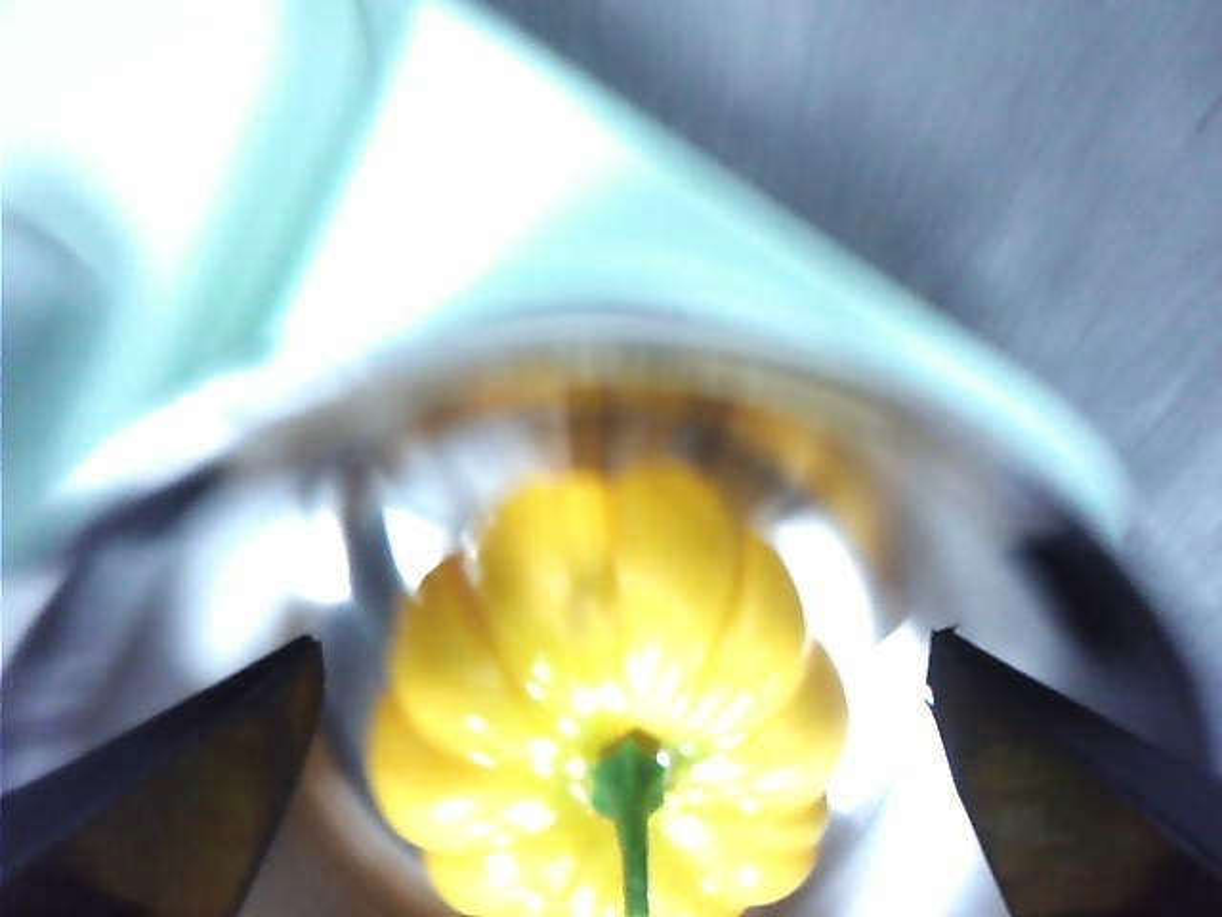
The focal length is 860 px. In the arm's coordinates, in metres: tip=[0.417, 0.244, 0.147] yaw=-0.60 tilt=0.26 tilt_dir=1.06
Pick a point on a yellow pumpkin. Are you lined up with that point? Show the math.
Yellow pumpkin: pixel (615, 713)
Spot straight below the gripper: (633, 644)
Error right in the picture ≈ -0.002 m
Error up in the picture ≈ -0.011 m
Picture right, in the arm's axes = (cos(yaw), sin(yaw)) = (cos(-0.60), sin(-0.60)) = (0.825, -0.565)
Picture up, in the arm's axes = (-sin(yaw), cos(yaw)) = (0.565, 0.825)
Move = error right * picture right + error up * picture up = -0.002 * (0.825, -0.565) + (-0.011) * (0.565, 0.825) = (-0.008, -0.008) m
New position = tip + move = (0.417, 0.244) + (-0.008, -0.008) = (0.409, 0.236) m
Distance to move = sqrt((-0.008)^2 + (-0.008)^2) = 0.011 m
Lined up (within 0.02 m)? 0.011 < 0.02, so yes
